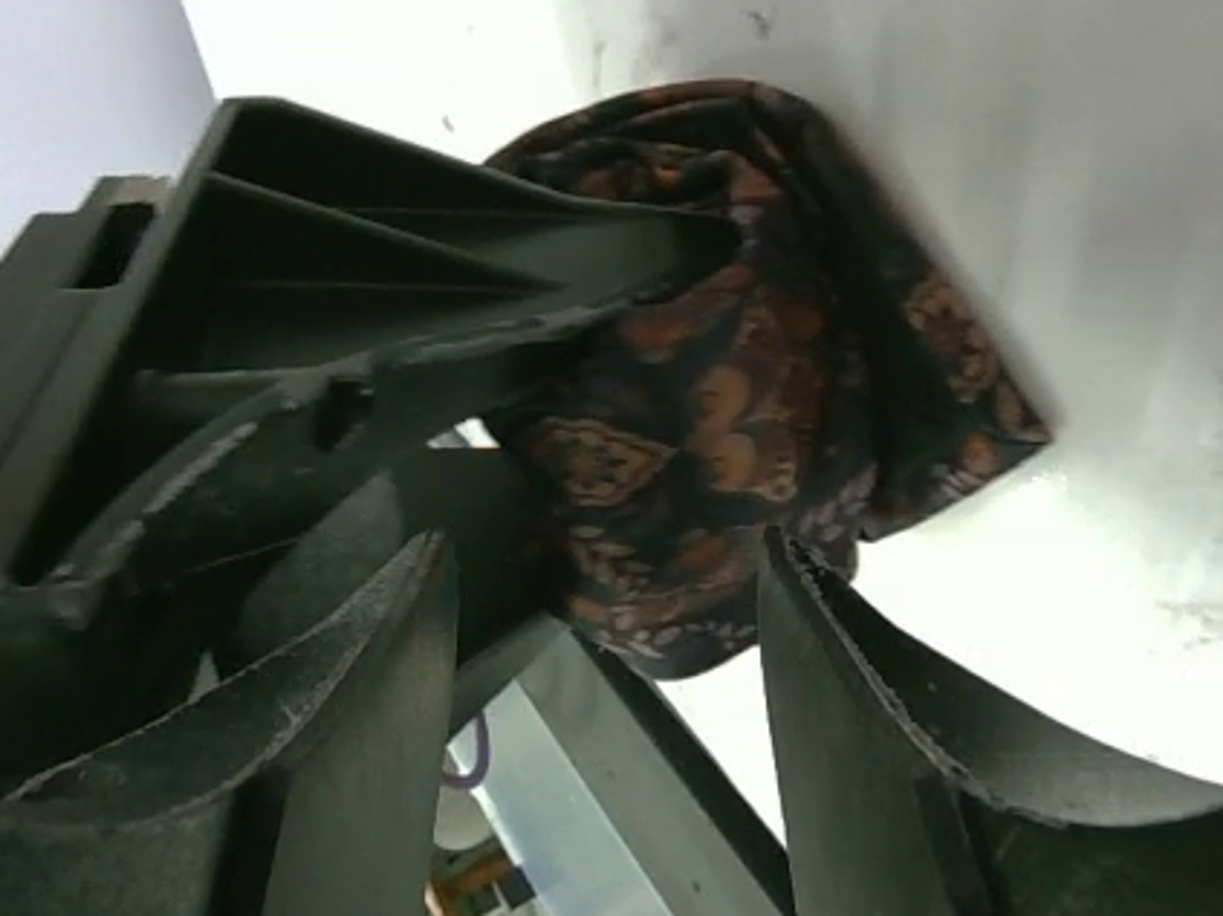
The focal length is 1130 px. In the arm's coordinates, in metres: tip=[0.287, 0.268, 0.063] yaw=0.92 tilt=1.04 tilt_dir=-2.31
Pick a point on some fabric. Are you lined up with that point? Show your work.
Fabric: pixel (822, 391)
Spot straight below the gripper: (817, 456)
Gap right in the image: about -0.006 m
Gap up in the image: about 0.005 m
Image right, in the arm's axes = (cos(yaw), sin(yaw)) = (cos(0.92), sin(0.92)) = (0.606, 0.796)
Image up, in the arm's axes = (-sin(yaw), cos(yaw)) = (-0.796, 0.606)
Move = gap right * image right + gap up * image up = -0.006 * (0.606, 0.796) + 0.005 * (-0.796, 0.606) = (-0.008, -0.002) m
Target = tip + move = (0.287, 0.268) + (-0.008, -0.002) = (0.279, 0.266) m
Length of the move = sqrt((-0.008)^2 + (-0.002)^2) = 0.008 m
Lined up (within 0.02 m)? 0.008 < 0.02, so yes
